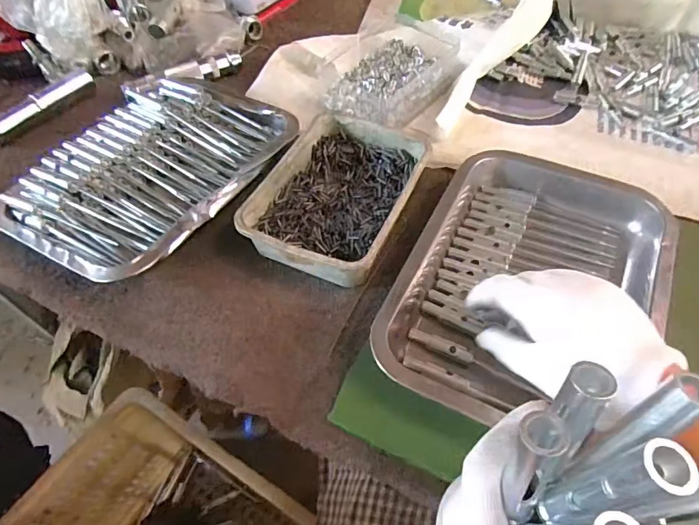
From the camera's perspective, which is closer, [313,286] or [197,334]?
[197,334]

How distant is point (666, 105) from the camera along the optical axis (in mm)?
508

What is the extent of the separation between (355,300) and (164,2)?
480 mm

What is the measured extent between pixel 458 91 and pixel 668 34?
13.03 inches

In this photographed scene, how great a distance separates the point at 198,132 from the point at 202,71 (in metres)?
0.119

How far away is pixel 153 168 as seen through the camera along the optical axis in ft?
1.442

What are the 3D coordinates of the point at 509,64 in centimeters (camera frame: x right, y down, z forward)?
(20.1, -24.7, 56.1)

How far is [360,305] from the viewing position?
380 millimetres

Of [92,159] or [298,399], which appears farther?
[92,159]

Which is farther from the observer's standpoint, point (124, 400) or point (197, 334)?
point (124, 400)

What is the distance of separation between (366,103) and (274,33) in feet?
0.716

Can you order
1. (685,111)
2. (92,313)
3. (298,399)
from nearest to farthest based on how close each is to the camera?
(298,399) < (92,313) < (685,111)

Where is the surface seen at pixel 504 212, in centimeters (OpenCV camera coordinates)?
(14.4, -4.6, 41.3)

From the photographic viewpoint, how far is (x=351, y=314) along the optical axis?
1.232 feet

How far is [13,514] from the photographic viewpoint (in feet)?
1.816

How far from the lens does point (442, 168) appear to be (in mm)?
463

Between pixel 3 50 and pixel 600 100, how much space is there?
27.63 inches

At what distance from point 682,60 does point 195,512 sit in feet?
3.249

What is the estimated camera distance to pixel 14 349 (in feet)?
3.084

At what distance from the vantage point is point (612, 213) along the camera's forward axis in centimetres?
40.0

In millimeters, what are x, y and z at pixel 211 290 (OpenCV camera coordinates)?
(-116, 24, 382)

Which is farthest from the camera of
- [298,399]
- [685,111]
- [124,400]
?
[124,400]

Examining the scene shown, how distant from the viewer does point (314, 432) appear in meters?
0.319
